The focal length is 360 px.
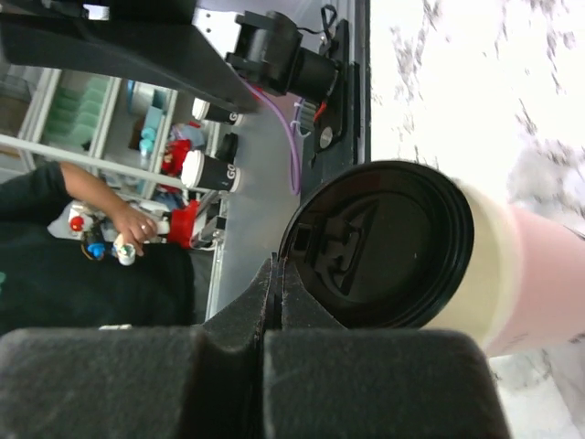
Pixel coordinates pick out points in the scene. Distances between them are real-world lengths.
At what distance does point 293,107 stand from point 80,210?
724 mm

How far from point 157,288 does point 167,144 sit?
4.690 feet

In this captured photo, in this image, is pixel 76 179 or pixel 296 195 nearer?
pixel 296 195

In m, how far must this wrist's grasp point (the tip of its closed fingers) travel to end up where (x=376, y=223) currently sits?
0.047

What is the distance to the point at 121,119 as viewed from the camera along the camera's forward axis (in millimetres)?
2036

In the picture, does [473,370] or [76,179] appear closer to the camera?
[473,370]

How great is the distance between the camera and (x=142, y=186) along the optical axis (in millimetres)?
2185

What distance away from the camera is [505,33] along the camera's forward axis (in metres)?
0.279

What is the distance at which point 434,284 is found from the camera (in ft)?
0.508

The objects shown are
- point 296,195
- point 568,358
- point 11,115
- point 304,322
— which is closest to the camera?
point 304,322

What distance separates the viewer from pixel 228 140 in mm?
936

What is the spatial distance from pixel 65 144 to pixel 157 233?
124.8cm

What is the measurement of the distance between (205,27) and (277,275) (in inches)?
16.25

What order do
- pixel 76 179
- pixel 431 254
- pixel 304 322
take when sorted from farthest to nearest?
pixel 76 179 > pixel 431 254 > pixel 304 322

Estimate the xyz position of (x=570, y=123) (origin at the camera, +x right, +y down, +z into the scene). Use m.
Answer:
(0.174, -0.062, 0.224)

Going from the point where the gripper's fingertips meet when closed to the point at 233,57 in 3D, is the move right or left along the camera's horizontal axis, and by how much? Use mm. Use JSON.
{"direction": "left", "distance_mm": 69}

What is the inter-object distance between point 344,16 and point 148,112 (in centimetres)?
174.0

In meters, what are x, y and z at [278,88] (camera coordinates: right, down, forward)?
(-0.022, -0.175, 0.472)

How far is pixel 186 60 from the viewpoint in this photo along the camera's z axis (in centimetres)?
18.8

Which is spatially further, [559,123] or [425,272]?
[559,123]

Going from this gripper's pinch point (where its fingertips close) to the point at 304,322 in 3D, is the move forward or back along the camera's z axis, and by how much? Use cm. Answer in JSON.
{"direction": "back", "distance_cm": 6.6}

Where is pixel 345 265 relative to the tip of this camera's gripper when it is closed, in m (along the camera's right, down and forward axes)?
(0.029, 0.000, 0.014)

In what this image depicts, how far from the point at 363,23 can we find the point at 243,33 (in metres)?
0.165

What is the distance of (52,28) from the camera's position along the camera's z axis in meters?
0.160

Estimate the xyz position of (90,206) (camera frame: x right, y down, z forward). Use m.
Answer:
(-0.584, -0.043, 1.014)

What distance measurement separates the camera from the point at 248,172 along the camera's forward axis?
31.65 inches

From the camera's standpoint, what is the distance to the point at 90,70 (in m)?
0.178
